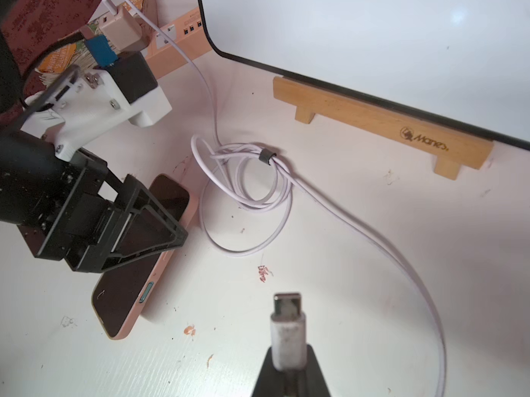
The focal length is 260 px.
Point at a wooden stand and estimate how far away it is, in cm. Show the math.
Location: (381, 117)
Edge pixels: (295, 106), (484, 164)
Apparent size = √((484 − 295)² + (164 − 106)²) = 198 px
Physical size ≈ 16.2 cm
Distance from the camera = focal length × physical size ÷ apparent size = 260 × 16.2 ÷ 198 = 21.3 cm
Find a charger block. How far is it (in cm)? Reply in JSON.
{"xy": [120, 34], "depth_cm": 35.8}
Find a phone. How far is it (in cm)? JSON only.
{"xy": [123, 302], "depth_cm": 24.8}
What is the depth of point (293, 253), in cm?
25.6
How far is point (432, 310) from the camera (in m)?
0.209
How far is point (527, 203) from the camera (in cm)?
21.4
